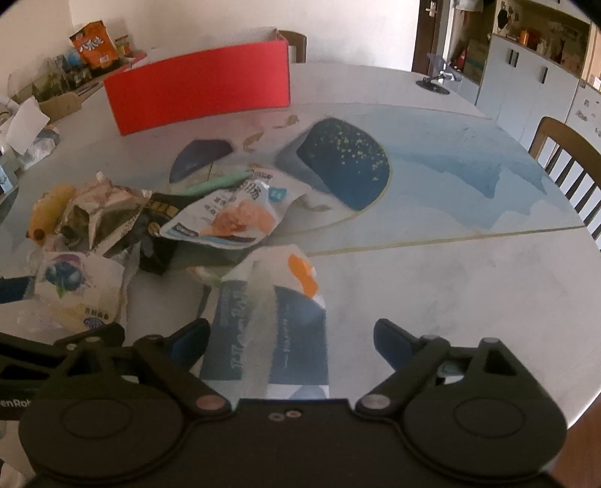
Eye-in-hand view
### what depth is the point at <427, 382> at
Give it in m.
0.066

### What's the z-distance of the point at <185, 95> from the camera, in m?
0.335

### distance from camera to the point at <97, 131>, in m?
0.402

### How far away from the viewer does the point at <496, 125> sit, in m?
0.390

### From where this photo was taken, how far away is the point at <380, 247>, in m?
0.211

